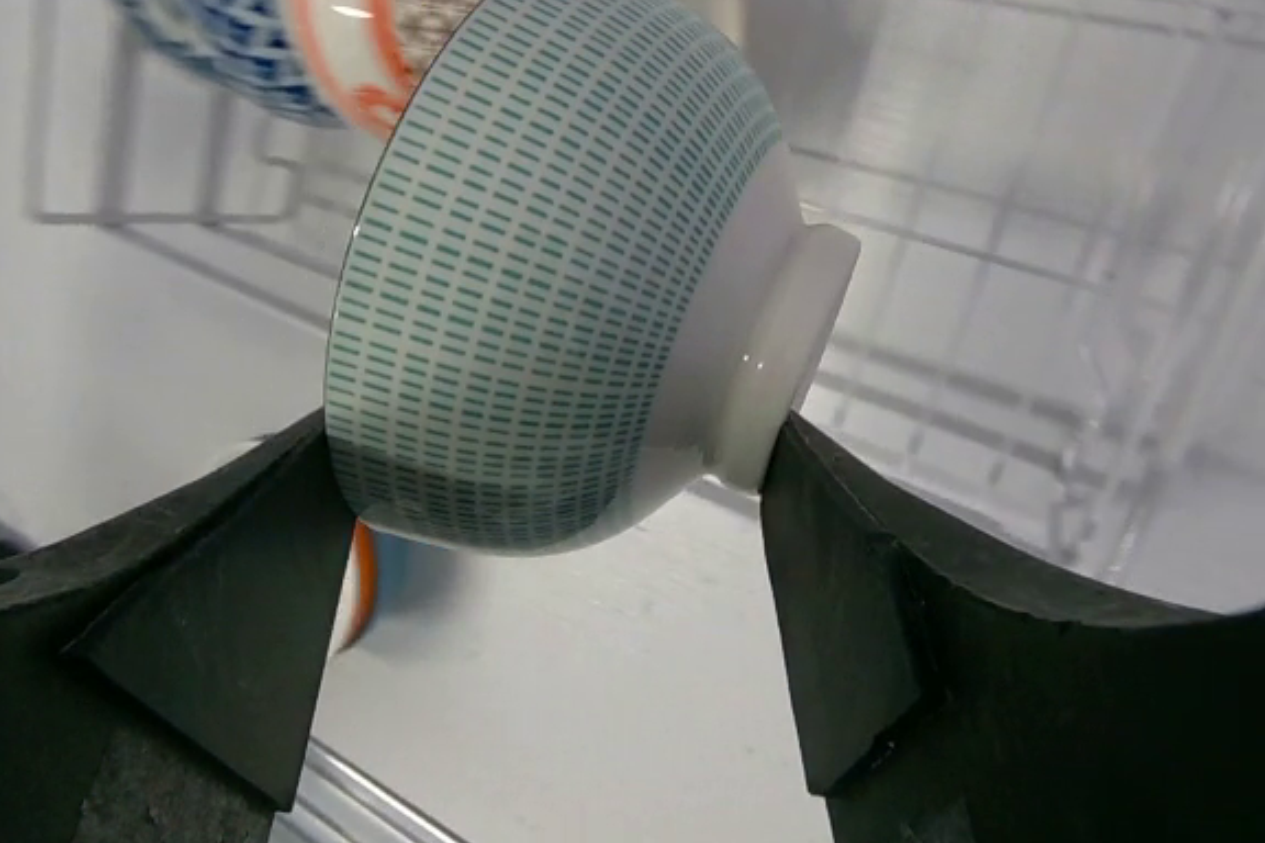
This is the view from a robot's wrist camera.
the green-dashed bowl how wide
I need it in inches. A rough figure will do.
3 inches.
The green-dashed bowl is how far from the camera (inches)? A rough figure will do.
4 inches.
